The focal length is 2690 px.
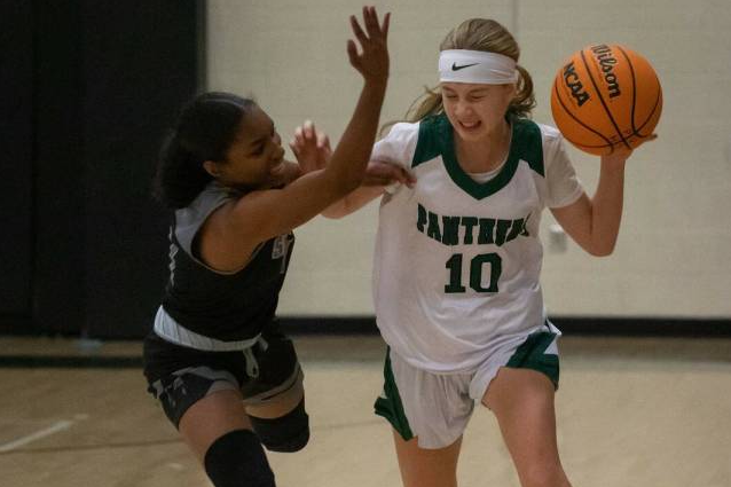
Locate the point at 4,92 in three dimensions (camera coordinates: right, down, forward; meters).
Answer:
(-2.48, -1.04, 18.51)

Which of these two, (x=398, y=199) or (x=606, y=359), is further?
(x=606, y=359)

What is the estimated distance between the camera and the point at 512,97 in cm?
778

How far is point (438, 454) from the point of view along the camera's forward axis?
7.73m

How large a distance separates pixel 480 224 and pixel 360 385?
8.23 m

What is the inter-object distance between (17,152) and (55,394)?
12.3 feet

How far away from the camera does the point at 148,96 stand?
58.4ft

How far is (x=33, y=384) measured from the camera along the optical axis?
51.6 feet

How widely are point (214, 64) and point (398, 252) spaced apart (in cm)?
1044

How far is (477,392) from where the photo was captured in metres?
7.57

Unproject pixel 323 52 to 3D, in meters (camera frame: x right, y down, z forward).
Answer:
(-0.28, -1.28, 18.00)

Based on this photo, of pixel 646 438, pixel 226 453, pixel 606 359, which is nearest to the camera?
pixel 226 453

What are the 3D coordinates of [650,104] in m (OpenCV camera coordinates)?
(0.79, -0.38, 7.45)

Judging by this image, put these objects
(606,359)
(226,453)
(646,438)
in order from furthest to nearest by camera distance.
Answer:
1. (606,359)
2. (646,438)
3. (226,453)

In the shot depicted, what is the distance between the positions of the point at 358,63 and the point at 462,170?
132cm

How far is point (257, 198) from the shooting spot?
693 centimetres

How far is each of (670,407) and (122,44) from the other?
17.1 ft

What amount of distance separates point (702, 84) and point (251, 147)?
10.8 meters

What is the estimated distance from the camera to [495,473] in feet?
38.4

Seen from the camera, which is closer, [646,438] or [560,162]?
[560,162]

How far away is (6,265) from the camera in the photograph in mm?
18691

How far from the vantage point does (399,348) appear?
7785 mm

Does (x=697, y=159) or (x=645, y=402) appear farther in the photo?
(x=697, y=159)
